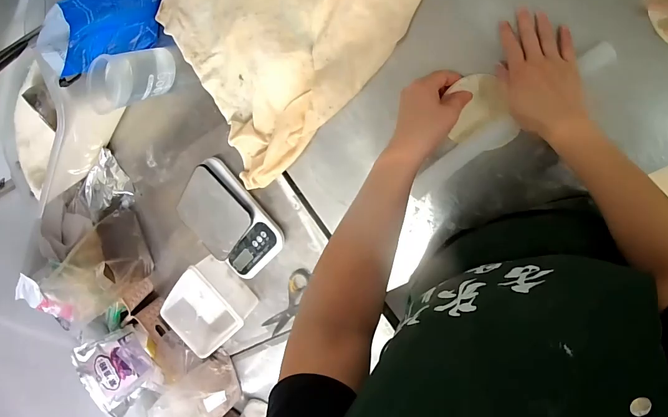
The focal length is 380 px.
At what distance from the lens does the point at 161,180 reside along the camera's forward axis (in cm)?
72.5

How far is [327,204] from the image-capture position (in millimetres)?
597

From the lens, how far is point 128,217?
79.0 cm

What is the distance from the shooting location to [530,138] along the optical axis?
44.4 cm

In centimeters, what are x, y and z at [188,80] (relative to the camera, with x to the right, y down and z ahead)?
(-25.0, -22.3, 59.4)

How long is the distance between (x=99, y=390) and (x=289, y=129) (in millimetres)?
724

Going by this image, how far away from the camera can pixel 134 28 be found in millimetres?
526

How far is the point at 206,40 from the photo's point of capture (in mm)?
562

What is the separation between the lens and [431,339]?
0.249m

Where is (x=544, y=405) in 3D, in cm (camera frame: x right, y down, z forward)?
(10.4, 9.7, 15.1)

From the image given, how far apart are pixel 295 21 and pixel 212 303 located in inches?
23.77

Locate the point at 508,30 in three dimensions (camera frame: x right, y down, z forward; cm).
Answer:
(19.0, -22.0, 38.4)

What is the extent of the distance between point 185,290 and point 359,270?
593 mm

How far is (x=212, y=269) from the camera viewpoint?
67.9 cm

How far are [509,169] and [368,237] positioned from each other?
23.6 centimetres

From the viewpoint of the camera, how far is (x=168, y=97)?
2.056ft
